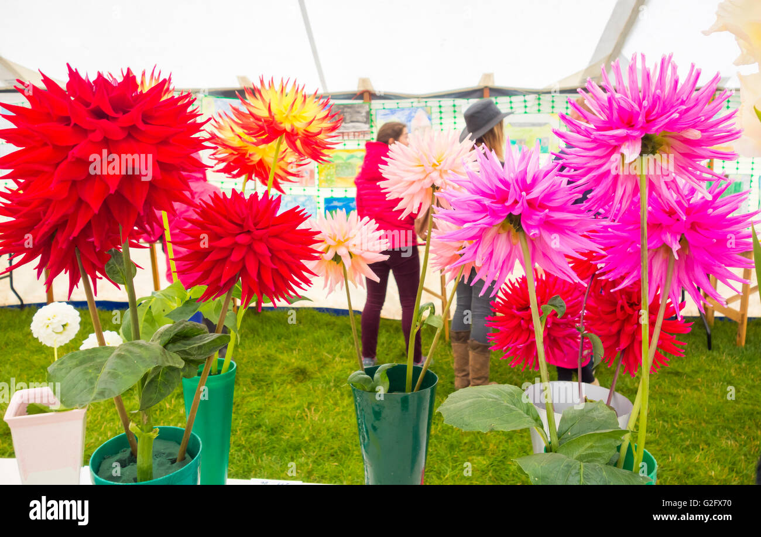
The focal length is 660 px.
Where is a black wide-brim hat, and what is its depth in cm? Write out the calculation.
Pixel: (481, 119)
Endpoints: (459, 136), (496, 106)
Size in the image = sqrt((496 - 459)**2 + (136 - 106)**2) = 48 px
True size ~ 25.0 cm
Depth = focal length * true size / size in the image = 660 * 25.0 / 48 = 343.8 cm
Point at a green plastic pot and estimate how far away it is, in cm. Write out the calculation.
Pixel: (213, 420)
Endpoints: (213, 483), (218, 358)
Size in the image = sqrt((218 - 213)**2 + (483 - 358)**2) = 125 px
True size ~ 31.6 cm
Depth = focal length * true size / size in the image = 660 * 31.6 / 125 = 166.8 cm
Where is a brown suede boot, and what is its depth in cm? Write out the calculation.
Pixel: (461, 358)
Endpoints: (459, 331), (462, 387)
Size in the image = sqrt((462 - 459)**2 + (387 - 331)**2) = 56 px
True size ~ 34.0 cm
Depth = focal length * true size / size in the image = 660 * 34.0 / 56 = 400.7 cm
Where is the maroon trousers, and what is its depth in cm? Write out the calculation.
Pixel: (378, 297)
Endpoints: (375, 356), (403, 251)
Size in the image = sqrt((403 - 375)**2 + (356 - 251)**2) = 109 px
True size ~ 68.5 cm
Depth = focal length * true size / size in the image = 660 * 68.5 / 109 = 414.8 cm
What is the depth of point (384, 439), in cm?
159.9
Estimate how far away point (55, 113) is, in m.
1.315
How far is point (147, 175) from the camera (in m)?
1.316
